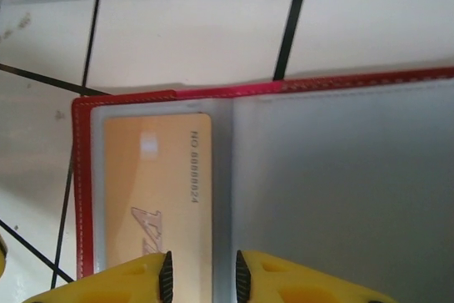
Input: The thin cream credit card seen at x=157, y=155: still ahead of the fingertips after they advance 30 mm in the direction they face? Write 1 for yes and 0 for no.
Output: 1
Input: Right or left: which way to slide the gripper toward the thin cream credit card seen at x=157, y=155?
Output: Left.
